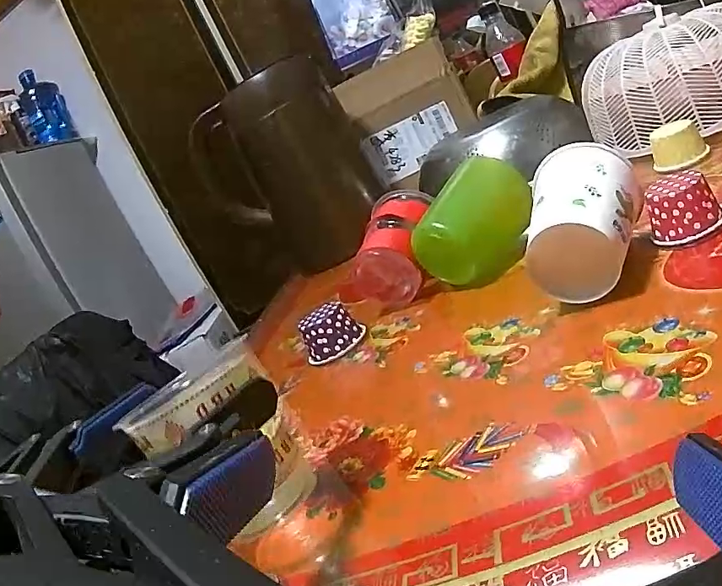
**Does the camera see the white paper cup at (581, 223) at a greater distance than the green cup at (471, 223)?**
no

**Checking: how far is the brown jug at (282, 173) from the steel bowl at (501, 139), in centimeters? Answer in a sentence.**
The brown jug at (282, 173) and the steel bowl at (501, 139) are 27.0 centimeters apart.

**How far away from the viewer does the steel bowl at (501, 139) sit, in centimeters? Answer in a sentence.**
The range from the camera to the steel bowl at (501, 139) is 64.9 centimeters.

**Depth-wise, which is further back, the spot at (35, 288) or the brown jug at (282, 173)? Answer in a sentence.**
Looking at the spot at (35, 288) and the brown jug at (282, 173), the one further back is the spot at (35, 288).

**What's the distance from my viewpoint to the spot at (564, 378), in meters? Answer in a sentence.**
From the viewpoint of this photo, the spot at (564, 378) is 0.280 meters away.

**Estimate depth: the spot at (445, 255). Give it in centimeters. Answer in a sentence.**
Looking through the camera, the spot at (445, 255) is about 44.6 centimeters away.

